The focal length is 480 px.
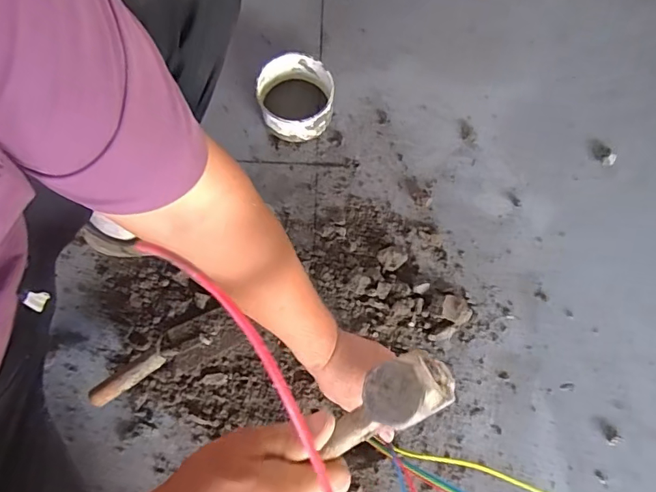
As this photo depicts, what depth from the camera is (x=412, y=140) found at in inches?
29.03

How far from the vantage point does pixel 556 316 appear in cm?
69.4

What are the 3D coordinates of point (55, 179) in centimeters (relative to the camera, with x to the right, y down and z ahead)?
(-15.7, -3.8, 27.3)

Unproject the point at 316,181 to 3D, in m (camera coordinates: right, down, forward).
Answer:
(-0.017, -0.096, 0.715)

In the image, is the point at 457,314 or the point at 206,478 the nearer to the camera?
the point at 206,478

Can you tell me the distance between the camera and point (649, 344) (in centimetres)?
68.8

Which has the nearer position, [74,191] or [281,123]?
[74,191]

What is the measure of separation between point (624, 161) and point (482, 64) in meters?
0.27

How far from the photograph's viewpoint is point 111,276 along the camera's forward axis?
67.5 cm

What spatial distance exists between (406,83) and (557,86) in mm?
247

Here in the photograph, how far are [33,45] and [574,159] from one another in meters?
0.74

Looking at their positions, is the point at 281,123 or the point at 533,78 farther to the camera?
the point at 533,78

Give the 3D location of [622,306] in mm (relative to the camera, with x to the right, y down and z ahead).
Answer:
(427, 87, 700)

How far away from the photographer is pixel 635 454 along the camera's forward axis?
661 mm

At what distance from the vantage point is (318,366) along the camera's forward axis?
497mm

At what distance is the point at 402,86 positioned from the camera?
2.474ft

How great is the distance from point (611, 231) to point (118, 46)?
2.349 ft

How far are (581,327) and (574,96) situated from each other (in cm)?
37.1

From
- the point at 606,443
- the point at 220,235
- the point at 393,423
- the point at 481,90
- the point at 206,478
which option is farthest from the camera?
the point at 481,90

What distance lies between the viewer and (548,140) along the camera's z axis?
751 millimetres

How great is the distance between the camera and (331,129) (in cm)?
73.1

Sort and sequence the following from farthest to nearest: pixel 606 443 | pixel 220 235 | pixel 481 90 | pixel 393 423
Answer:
pixel 481 90, pixel 606 443, pixel 220 235, pixel 393 423

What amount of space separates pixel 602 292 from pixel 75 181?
2.304 feet
